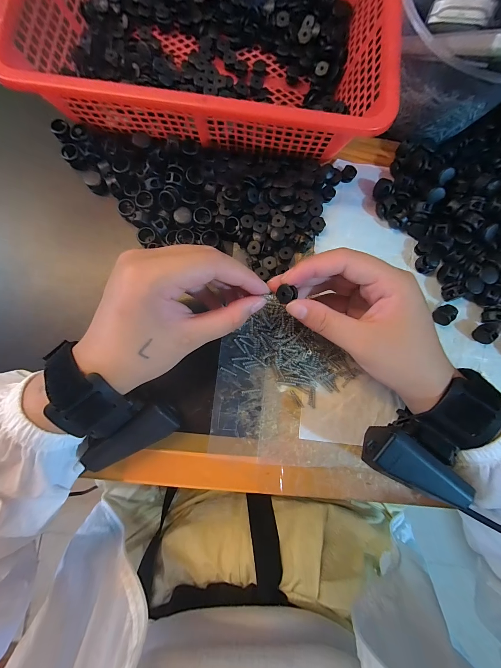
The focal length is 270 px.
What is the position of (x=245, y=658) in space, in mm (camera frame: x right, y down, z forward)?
(-4, 228, 187)

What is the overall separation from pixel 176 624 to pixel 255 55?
1.866 feet

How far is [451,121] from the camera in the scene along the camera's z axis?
0.25 meters

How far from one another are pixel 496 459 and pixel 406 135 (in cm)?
29.5

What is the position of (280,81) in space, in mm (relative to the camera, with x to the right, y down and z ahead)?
(31, -259, 274)

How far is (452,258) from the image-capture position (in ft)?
0.81

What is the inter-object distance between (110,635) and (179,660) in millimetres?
61

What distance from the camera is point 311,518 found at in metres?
0.33

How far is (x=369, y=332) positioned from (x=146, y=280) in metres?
0.14

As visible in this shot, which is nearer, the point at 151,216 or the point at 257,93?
the point at 151,216

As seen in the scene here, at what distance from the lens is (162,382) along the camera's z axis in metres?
0.22

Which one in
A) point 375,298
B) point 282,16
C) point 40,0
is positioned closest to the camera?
point 375,298

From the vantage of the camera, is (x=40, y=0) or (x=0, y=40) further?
(x=40, y=0)

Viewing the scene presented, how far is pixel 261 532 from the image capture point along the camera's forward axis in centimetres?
31.7

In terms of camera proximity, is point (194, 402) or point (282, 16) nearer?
point (194, 402)

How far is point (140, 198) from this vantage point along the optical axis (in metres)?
0.24

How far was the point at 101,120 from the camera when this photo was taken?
0.762 ft

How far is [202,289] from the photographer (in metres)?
0.21

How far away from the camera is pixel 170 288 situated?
0.15 m

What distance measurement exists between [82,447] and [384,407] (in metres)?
0.25

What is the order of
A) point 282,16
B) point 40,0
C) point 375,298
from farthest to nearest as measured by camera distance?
1. point 282,16
2. point 40,0
3. point 375,298

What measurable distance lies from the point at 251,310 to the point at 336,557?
1.091ft

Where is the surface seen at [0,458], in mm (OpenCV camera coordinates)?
(-155, 78, 166)
